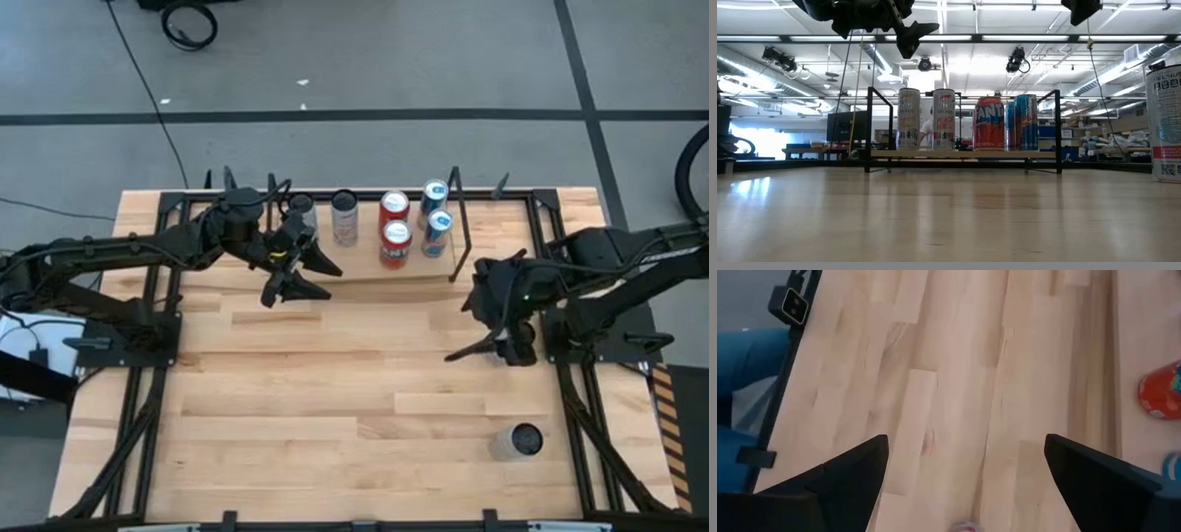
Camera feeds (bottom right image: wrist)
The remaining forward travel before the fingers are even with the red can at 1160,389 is 15.5 centimeters.
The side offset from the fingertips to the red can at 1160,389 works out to 22.7 centimeters right.
